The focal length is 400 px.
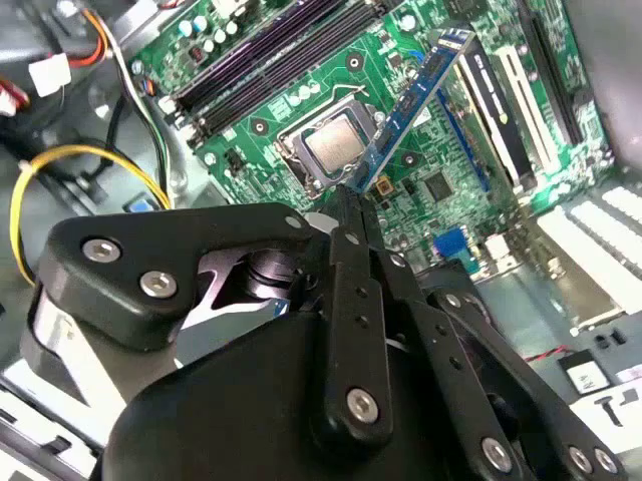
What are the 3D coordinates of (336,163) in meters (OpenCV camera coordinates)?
(0.012, -0.052, 0.283)

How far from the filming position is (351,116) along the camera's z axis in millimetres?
267

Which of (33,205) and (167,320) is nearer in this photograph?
(167,320)

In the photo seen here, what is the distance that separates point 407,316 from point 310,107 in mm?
201

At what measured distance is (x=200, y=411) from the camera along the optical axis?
59 millimetres

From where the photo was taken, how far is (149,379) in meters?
0.070

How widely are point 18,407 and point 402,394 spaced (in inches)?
20.94

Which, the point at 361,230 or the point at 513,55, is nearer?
the point at 361,230

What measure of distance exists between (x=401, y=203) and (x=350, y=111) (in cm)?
8.0

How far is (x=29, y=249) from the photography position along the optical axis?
1.123 feet

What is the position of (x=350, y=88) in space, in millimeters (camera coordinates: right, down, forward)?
(20, -98, 261)

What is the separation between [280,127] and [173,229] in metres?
0.200

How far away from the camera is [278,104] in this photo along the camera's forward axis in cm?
26.8

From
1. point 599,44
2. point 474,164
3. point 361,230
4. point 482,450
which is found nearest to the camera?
point 482,450

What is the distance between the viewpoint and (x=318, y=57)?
0.252m

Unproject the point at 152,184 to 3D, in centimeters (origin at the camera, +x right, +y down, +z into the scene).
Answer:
(-12.8, -4.0, 30.4)

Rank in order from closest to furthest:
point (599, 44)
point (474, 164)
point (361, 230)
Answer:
1. point (361, 230)
2. point (599, 44)
3. point (474, 164)

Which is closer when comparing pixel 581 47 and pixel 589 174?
pixel 581 47

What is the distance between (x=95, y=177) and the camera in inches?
12.05

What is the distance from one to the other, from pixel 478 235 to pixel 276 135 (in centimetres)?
17.3

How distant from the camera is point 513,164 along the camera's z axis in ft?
0.915

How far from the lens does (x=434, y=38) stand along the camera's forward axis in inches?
9.60

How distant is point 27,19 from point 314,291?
0.911 ft
